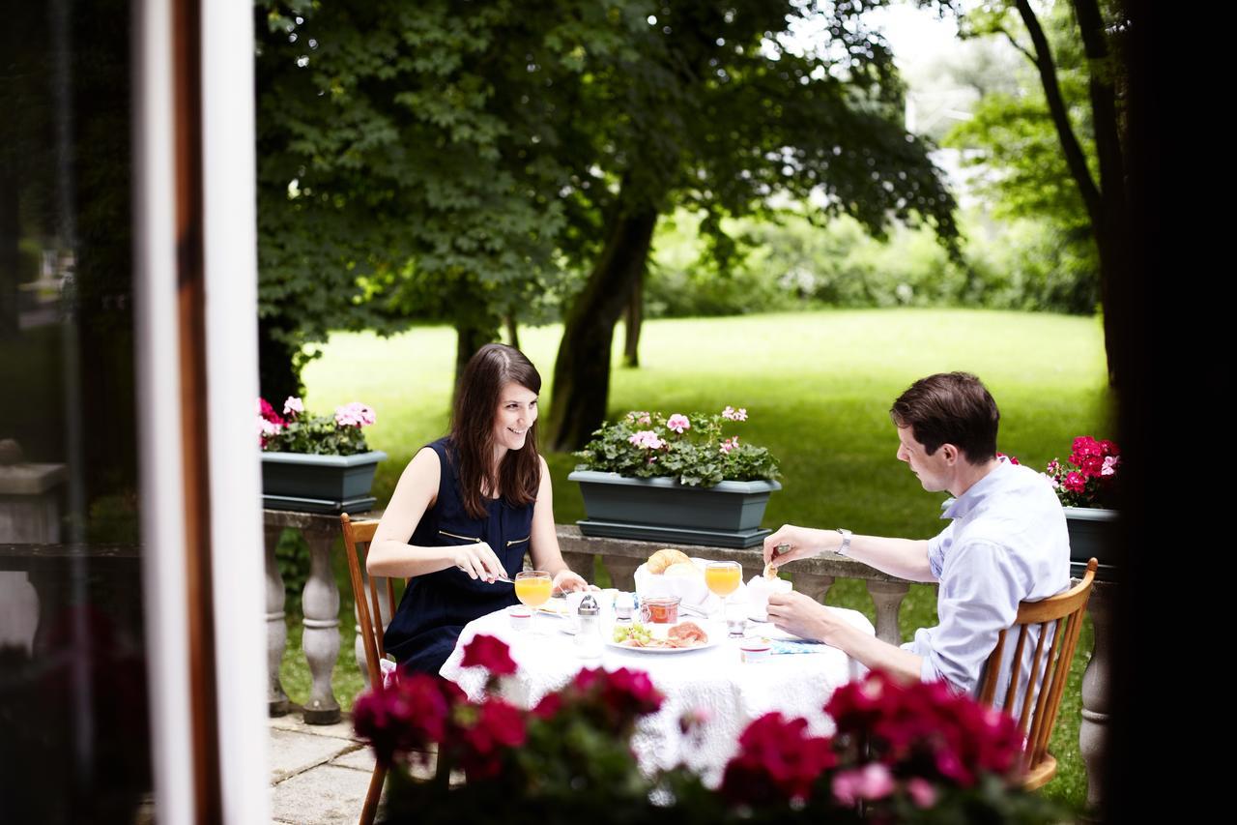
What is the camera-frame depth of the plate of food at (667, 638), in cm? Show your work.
Edges: (608, 642), (712, 638)
Real size parallel to the image plane ~ 23.0 cm
Apparent size = sqrt((712 - 608)**2 + (642 - 638)**2) = 104 px
Focal length ~ 1220 px
Depth = focal length * real size / apparent size = 1220 * 23.0 / 104 = 269.8 cm
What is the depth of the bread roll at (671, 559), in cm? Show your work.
Edges: (648, 569), (688, 555)
Real size parallel to the image plane ~ 10.8 cm
Apparent size = sqrt((688 - 648)**2 + (569 - 555)**2) = 42 px
Depth = focal length * real size / apparent size = 1220 * 10.8 / 42 = 313.7 cm
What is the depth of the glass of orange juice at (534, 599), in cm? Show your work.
Edges: (533, 570), (533, 630)
Real size parallel to the image plane ~ 14.4 cm
Apparent size = 630 - 570 = 60 px
Depth = focal length * real size / apparent size = 1220 * 14.4 / 60 = 292.8 cm
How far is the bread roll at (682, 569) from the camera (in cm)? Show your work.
Edges: (664, 568), (703, 568)
Real size parallel to the image plane ~ 9.8 cm
Apparent size = 703 - 664 = 39 px
Depth = focal length * real size / apparent size = 1220 * 9.8 / 39 = 306.6 cm
